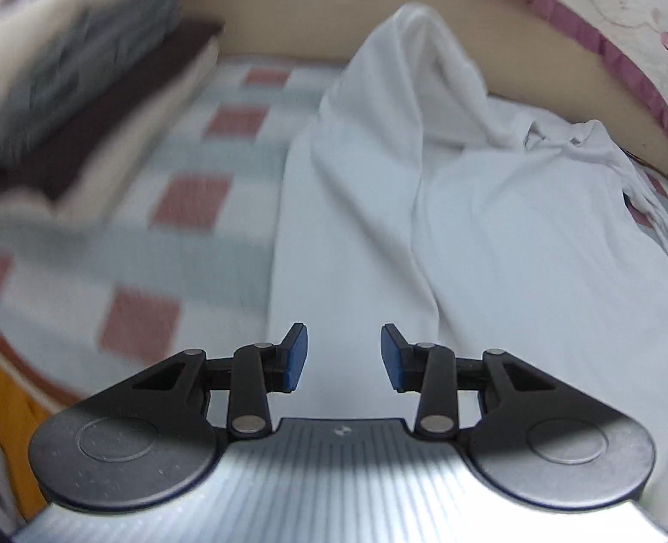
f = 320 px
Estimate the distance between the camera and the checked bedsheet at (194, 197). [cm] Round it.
26 centimeters
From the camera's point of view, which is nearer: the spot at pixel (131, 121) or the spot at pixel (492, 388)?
the spot at pixel (492, 388)
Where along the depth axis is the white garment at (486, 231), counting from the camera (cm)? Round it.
26 centimeters
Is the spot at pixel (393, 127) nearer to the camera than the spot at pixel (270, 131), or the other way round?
the spot at pixel (393, 127)
